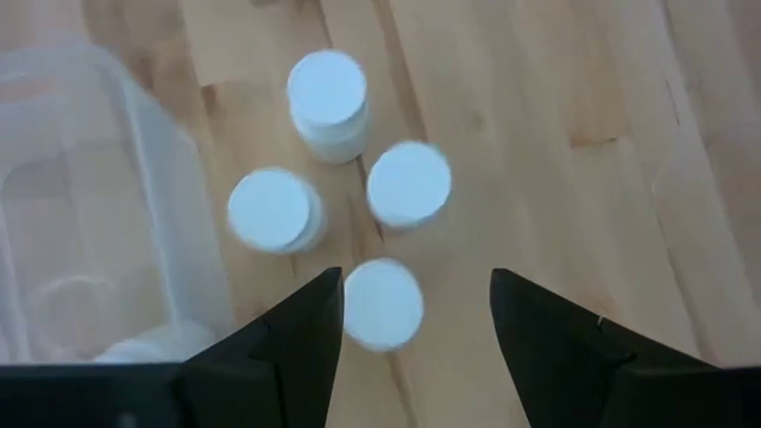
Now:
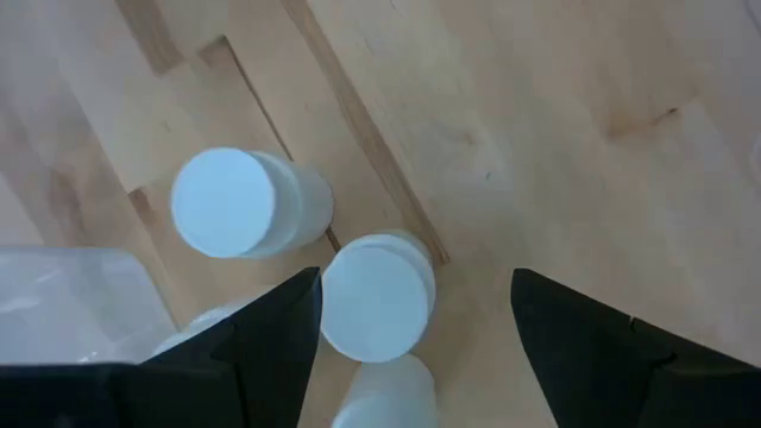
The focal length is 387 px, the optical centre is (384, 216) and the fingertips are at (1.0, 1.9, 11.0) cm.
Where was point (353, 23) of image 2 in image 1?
[415, 8]
